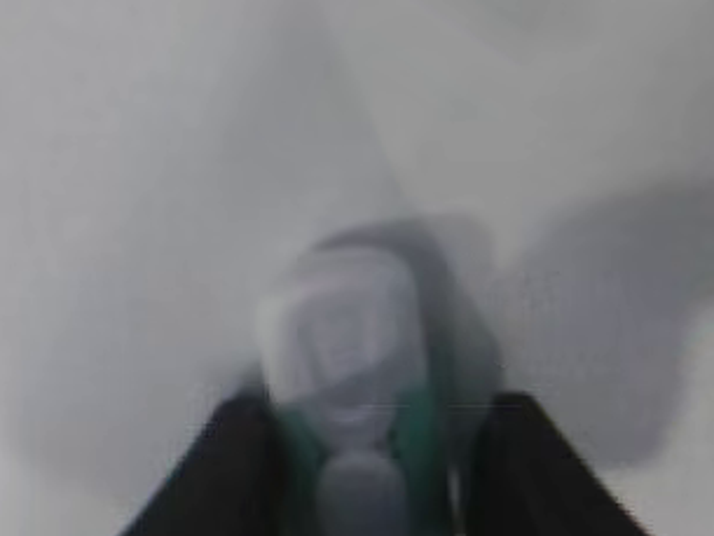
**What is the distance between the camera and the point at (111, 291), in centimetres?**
approx. 11.6 centimetres

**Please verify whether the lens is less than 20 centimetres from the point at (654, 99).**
yes

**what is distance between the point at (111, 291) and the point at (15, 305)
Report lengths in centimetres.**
approx. 1.0 centimetres

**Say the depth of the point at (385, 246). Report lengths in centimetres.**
approx. 11.5 centimetres

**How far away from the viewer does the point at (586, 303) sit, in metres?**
approx. 0.118 metres

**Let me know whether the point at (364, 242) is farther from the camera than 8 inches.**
no

